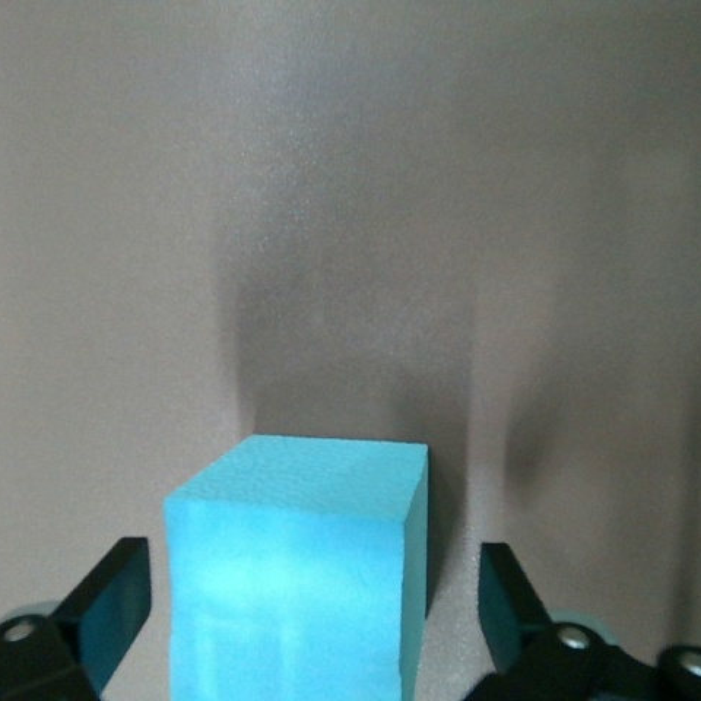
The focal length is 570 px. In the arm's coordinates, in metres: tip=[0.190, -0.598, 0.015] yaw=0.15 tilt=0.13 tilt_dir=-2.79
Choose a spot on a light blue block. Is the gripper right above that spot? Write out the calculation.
Light blue block: at (295, 586)
Spot straight below the gripper: (315, 570)
Error right in the picture ~ 0.002 m
Error up in the picture ~ 0.013 m (as if seen from straight overhead; perspective puts the point's pixel below the landing spot)
Picture right, in the arm's axes = (cos(yaw), sin(yaw)) = (cos(0.15), sin(0.15)) = (0.989, 0.149)
Picture up, in the arm's axes = (-sin(yaw), cos(yaw)) = (-0.149, 0.989)
Move = error right * picture right + error up * picture up = 0.002 * (0.989, 0.149) + 0.013 * (-0.149, 0.989) = (0.000, 0.013) m
Target = tip + move = (0.190, -0.598) + (0.000, 0.013) = (0.190, -0.585) m
Distance to move = sqrt(0.000**2 + 0.013**2) = 0.013 m
Lined up (within 0.02 m)? 0.013 < 0.02, so yes
